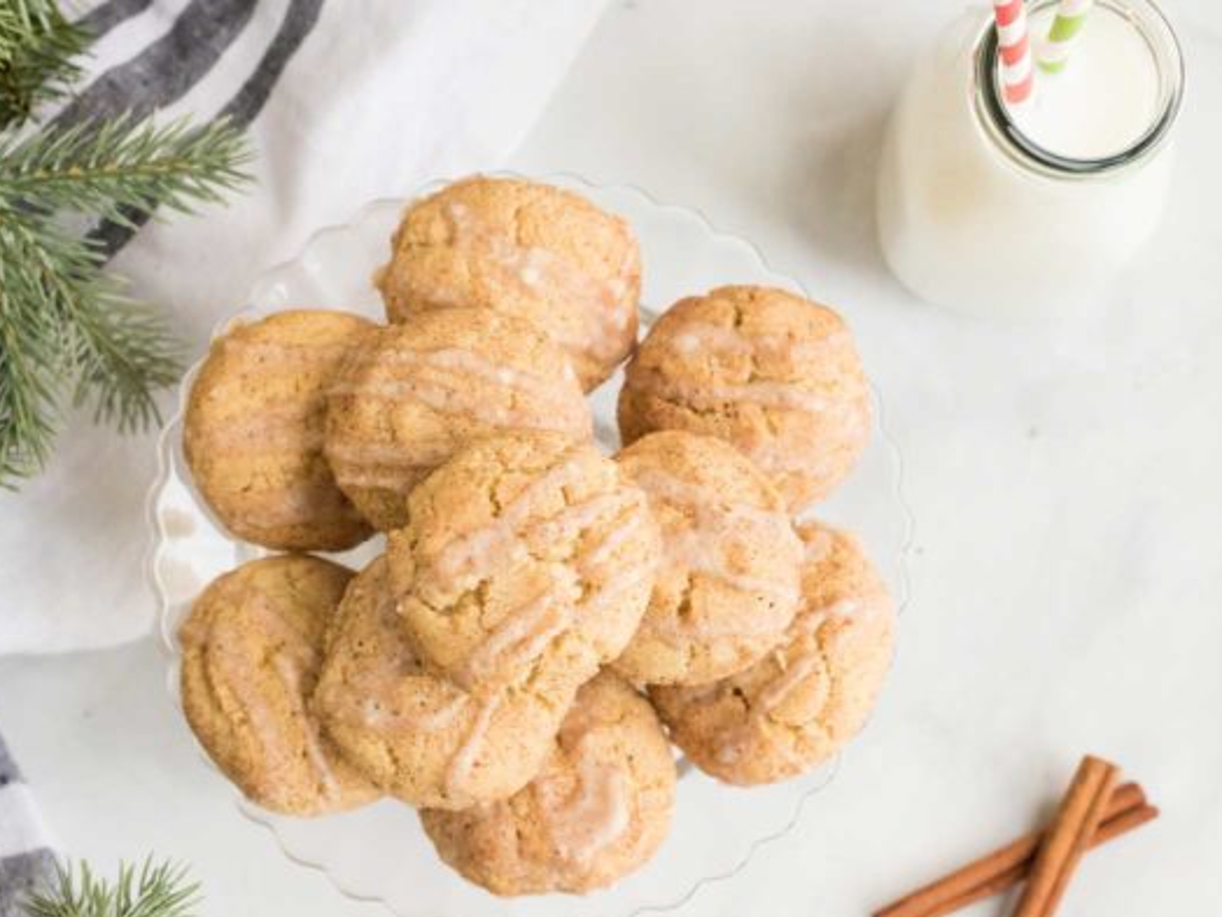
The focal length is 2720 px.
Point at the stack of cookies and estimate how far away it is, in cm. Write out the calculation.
Location: (530, 542)
Opposite edges: (201, 598), (845, 535)
Apparent size = sqrt((845 - 201)^2 + (598 - 535)^2) = 647 px
Actual size: about 17.3 cm
Distance = focal length * actual size / apparent size = 2720 * 17.3 / 647 = 72.7 cm
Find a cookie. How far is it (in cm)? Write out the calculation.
Location: (525, 563)
Opposite edges: (411, 635), (640, 491)
Apparent size = sqrt((640 - 411)^2 + (635 - 491)^2) = 271 px
Actual size: about 6.7 cm
Distance = focal length * actual size / apparent size = 2720 * 6.7 / 271 = 67.2 cm
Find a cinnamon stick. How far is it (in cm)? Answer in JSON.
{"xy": [1041, 897], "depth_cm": 84.1}
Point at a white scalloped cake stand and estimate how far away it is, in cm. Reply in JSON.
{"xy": [388, 827], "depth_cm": 80.4}
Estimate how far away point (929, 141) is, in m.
0.811
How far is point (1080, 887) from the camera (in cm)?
85.5
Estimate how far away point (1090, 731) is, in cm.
86.0
